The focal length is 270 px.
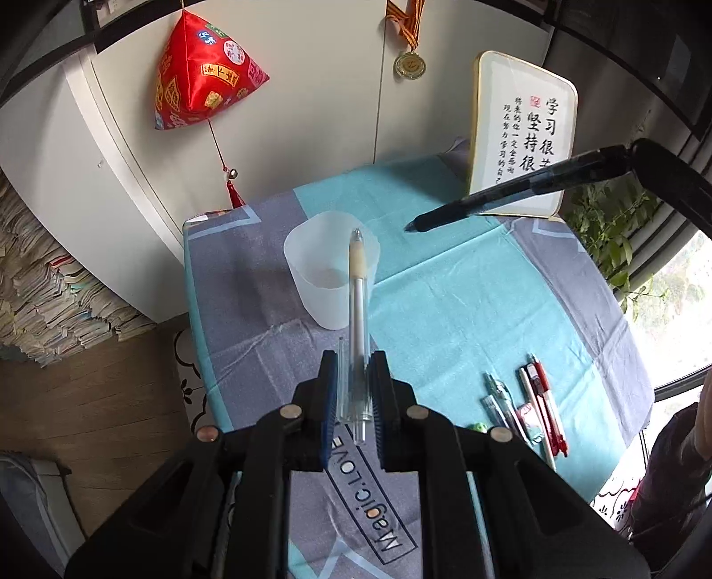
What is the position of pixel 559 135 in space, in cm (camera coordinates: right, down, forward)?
(30.6, -23.5, 27.8)

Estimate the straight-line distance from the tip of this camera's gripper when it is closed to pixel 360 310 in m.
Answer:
0.026

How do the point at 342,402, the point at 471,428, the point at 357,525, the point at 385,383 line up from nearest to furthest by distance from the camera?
the point at 385,383 < the point at 342,402 < the point at 357,525 < the point at 471,428

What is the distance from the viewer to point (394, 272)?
1.016 feet

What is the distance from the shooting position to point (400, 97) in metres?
0.491

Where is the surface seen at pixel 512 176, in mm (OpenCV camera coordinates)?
(223, -164, 322)

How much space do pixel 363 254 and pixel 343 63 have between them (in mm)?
459

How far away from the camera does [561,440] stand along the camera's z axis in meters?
0.209

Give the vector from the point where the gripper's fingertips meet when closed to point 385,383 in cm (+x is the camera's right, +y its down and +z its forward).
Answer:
(1.0, -0.1, -3.6)

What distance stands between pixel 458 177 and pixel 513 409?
13.59 inches

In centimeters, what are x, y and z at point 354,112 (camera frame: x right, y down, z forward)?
(-0.6, -37.9, 49.1)

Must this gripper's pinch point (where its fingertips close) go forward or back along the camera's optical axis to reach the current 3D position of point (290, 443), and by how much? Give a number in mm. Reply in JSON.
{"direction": "back", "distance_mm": 61}

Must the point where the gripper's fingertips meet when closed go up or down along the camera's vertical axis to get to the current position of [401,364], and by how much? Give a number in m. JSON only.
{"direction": "down", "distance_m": 0.039}

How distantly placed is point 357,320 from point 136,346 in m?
1.038

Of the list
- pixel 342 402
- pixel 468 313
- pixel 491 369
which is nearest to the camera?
pixel 342 402

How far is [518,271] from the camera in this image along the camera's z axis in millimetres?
318

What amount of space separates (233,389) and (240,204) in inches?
13.79

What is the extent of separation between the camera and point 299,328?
27.5 centimetres

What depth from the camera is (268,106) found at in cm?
40.6

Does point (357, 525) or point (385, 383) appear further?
point (357, 525)

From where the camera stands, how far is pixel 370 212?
34.9 centimetres

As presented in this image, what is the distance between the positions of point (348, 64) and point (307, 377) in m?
0.527

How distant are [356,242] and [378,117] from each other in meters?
0.510

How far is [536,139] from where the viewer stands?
285mm

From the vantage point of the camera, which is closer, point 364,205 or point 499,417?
point 499,417

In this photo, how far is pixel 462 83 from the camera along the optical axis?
488 mm

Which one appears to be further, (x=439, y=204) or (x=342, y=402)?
(x=439, y=204)
